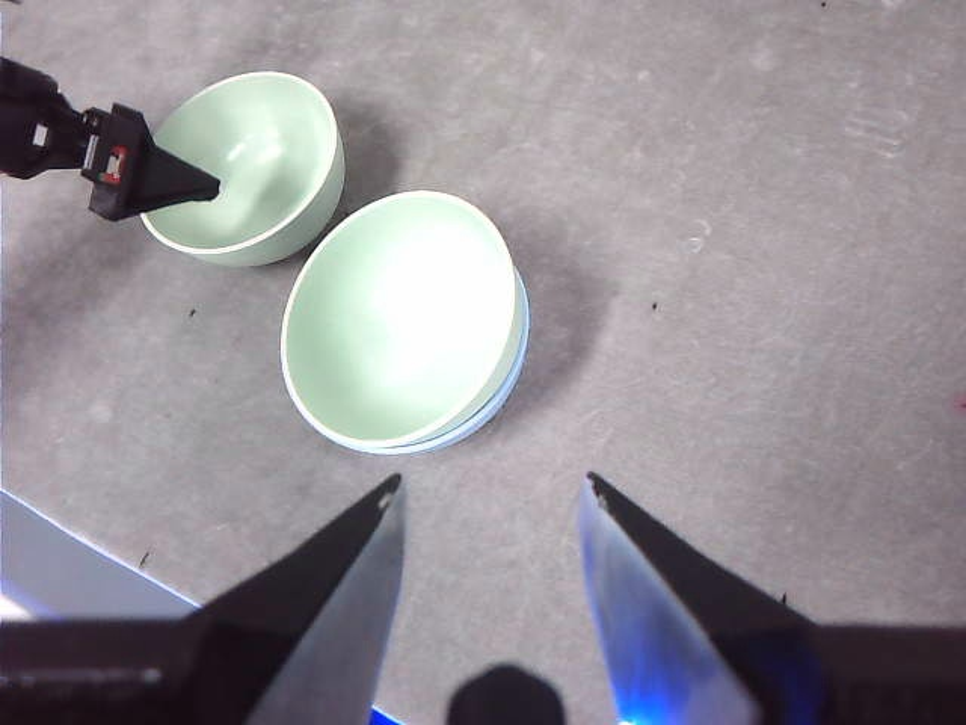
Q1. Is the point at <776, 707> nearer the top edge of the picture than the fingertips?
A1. No.

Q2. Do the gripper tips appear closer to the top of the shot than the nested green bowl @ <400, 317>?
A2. No.

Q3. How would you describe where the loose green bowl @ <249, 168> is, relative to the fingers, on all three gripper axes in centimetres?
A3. 17.1 cm to the left, 2.5 cm up and 38.1 cm forward, relative to the hand.

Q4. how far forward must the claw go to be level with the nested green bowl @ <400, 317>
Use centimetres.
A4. About 27.6 cm, forward only.

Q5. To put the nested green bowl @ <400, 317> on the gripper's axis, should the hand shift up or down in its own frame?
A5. In gripper coordinates, the vertical direction toward the nested green bowl @ <400, 317> is down.

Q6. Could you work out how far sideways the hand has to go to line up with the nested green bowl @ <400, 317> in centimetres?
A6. My estimate is 5.6 cm to the left.

